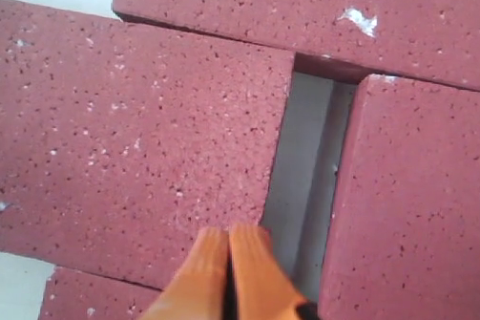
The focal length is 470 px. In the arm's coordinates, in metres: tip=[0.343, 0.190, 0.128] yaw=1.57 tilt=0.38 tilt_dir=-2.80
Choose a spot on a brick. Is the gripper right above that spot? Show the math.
Brick: at (430, 279)
Spot straight below the gripper: (254, 208)
Error right in the image ~ 0.077 m
Error up in the image ~ -0.028 m
Image right, in the arm's axes = (cos(yaw), sin(yaw)) = (cos(1.57), sin(1.57)) = (0.001, 1.000)
Image up, in the arm's axes = (-sin(yaw), cos(yaw)) = (-1.000, 0.001)
Move = error right * image right + error up * image up = 0.077 * (0.001, 1.000) + (-0.028) * (-1.000, 0.001) = (0.028, 0.077) m
New position = tip + move = (0.343, 0.190) + (0.028, 0.077) = (0.371, 0.267) m
Length of the move = sqrt(0.028**2 + 0.077**2) = 0.082 m
Lined up (within 0.02 m)? 0.082 >= 0.02, so no
